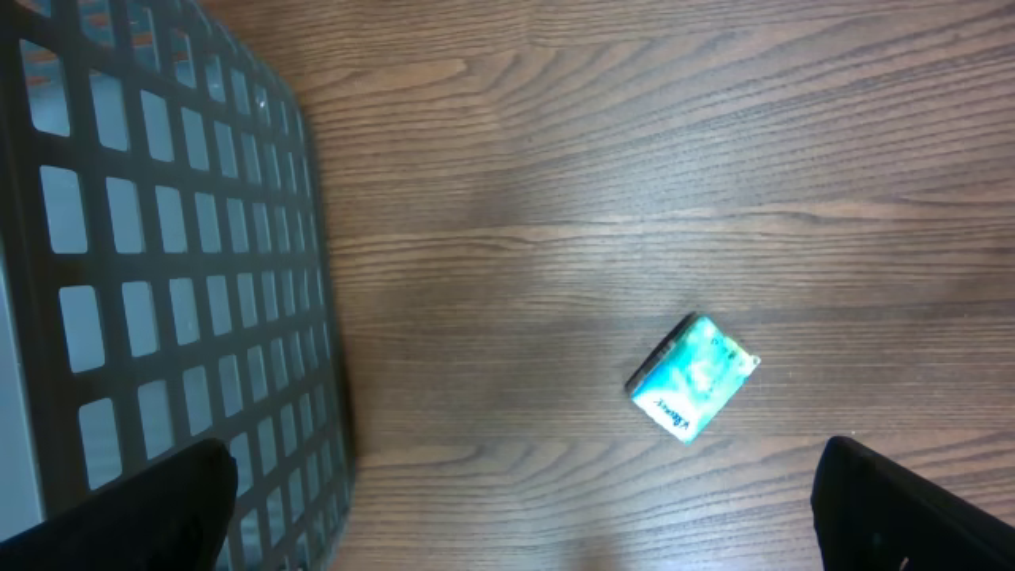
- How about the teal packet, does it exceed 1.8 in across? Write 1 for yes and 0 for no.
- 1
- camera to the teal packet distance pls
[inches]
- 13.2 in.
